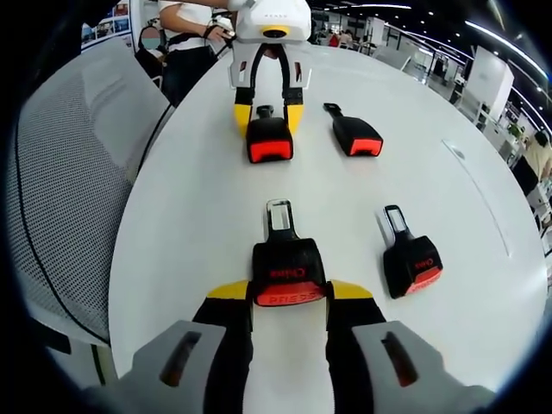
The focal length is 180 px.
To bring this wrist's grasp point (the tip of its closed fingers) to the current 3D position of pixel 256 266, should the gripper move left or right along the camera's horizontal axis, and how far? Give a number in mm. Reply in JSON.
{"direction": "left", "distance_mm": 22}

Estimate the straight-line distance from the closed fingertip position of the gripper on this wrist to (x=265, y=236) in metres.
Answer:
0.050

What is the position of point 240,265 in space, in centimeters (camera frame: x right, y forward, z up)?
(-3.4, 14.0, -4.9)

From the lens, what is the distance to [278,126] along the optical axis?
204 mm

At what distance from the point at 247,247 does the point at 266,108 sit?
0.237 metres

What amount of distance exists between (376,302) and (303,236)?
87mm

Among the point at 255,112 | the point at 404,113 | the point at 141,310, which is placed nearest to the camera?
the point at 141,310

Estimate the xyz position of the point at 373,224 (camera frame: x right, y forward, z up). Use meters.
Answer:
(0.088, 0.163, -0.019)

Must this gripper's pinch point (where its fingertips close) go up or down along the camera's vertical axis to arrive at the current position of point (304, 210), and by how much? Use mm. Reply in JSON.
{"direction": "up", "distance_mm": 57}

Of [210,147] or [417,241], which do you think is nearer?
[417,241]

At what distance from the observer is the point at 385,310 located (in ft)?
0.380

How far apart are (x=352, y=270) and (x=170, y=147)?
11.37 inches

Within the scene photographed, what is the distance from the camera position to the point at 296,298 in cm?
10.8

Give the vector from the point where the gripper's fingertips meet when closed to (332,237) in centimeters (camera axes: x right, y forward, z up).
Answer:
(4.0, 3.0, 3.3)

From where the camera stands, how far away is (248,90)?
185 mm

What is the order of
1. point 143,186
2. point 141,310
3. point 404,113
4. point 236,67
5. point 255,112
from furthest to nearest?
point 404,113
point 255,112
point 143,186
point 236,67
point 141,310

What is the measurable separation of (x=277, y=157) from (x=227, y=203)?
0.250ft

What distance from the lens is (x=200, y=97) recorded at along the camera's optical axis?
0.350 meters

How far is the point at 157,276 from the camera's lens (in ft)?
0.420

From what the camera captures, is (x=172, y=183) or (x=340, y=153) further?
(x=340, y=153)

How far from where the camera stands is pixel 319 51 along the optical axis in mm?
790

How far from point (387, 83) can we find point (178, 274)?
788mm

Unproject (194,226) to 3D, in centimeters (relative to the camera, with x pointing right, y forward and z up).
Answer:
(-8.4, 15.9, -2.0)

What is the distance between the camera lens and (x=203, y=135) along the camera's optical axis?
245mm

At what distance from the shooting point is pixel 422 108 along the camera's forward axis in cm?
38.1

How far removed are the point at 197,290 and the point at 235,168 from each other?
5.36 inches
